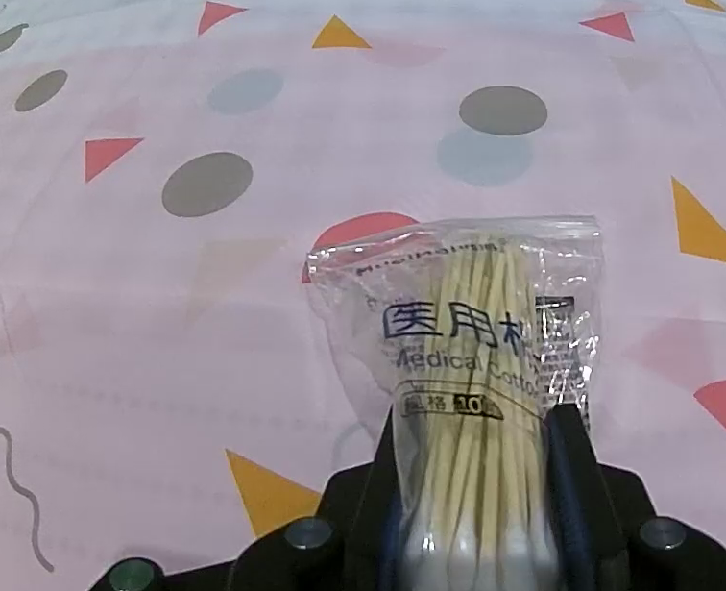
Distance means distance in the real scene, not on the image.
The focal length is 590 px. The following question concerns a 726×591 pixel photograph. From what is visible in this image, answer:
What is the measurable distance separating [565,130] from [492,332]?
10.7 centimetres

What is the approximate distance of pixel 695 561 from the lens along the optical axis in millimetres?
62

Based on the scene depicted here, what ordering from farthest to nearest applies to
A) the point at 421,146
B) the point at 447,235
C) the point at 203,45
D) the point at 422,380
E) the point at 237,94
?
the point at 203,45, the point at 237,94, the point at 421,146, the point at 447,235, the point at 422,380

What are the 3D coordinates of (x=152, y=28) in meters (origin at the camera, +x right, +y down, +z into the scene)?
(-0.113, -0.132, 0.267)

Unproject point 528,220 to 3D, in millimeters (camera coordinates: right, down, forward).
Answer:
(45, -20, 155)

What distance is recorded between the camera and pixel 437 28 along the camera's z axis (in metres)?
0.234

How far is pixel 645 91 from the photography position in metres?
0.196

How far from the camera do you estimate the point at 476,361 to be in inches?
4.22

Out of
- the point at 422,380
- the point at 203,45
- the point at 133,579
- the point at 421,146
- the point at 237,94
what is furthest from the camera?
the point at 203,45

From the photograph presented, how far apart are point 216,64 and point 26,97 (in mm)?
108

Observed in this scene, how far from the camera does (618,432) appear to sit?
12.0 centimetres

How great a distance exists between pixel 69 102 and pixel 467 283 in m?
0.213

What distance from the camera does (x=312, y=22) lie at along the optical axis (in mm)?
247

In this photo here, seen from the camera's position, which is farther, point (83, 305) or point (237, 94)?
point (237, 94)

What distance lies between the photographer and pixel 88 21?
290 mm

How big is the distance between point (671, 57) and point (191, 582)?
0.815 feet

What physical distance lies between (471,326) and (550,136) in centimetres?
10.1

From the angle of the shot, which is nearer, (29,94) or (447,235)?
(447,235)

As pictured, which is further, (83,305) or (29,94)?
(29,94)

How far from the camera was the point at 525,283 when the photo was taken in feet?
0.385

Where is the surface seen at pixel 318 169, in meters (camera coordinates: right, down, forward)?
(-0.015, -0.040, 0.185)

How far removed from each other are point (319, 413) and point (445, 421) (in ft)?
0.134

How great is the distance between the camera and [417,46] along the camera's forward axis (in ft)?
0.740
